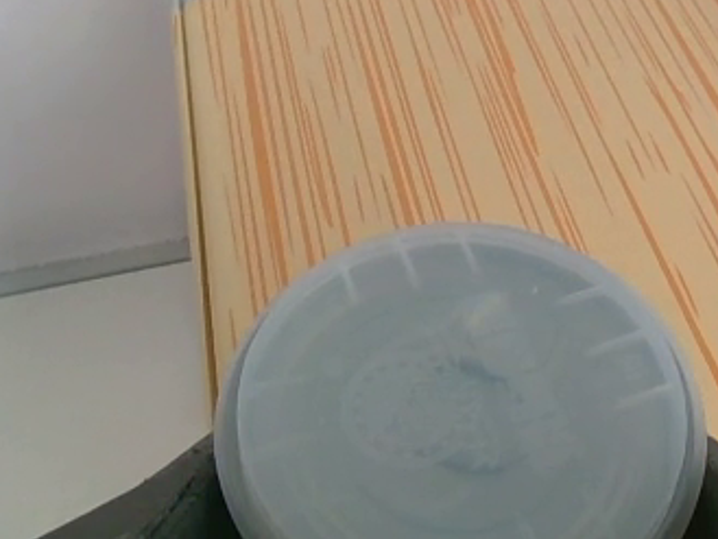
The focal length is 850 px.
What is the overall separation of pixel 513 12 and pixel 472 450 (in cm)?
32.1

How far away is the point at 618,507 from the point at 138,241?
655 millimetres

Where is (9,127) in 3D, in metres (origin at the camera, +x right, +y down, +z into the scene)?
(-0.230, -0.093, 0.607)

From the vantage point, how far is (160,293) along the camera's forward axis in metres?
0.688

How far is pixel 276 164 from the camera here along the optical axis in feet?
1.112

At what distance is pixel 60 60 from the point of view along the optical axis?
22.63 inches

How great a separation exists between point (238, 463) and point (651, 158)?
27.0cm

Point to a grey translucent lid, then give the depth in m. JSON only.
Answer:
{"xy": [424, 363], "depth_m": 0.114}

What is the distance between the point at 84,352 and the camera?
0.657 metres

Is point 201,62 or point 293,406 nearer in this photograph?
point 293,406

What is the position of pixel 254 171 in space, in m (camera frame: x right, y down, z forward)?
(-0.039, -0.037, 0.337)

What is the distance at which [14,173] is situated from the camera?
2.090ft

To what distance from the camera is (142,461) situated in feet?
1.970

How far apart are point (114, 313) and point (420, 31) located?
1.278 ft

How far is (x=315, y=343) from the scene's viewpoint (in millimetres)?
117

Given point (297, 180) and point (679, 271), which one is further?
point (297, 180)

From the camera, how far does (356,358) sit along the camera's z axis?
11.5 cm

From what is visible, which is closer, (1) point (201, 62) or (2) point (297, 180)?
(2) point (297, 180)
